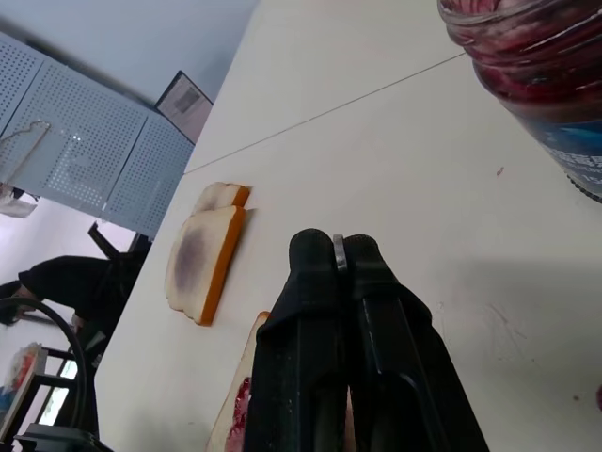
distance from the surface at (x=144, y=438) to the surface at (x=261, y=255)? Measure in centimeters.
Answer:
Approx. 21.2 cm.
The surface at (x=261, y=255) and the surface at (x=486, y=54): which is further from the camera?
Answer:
The surface at (x=261, y=255).
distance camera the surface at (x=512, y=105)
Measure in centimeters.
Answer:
Approx. 8.8 cm.
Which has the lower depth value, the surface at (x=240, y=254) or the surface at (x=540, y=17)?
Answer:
The surface at (x=540, y=17).
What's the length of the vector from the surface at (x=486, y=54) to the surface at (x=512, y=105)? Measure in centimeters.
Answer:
Approx. 1.6 cm.
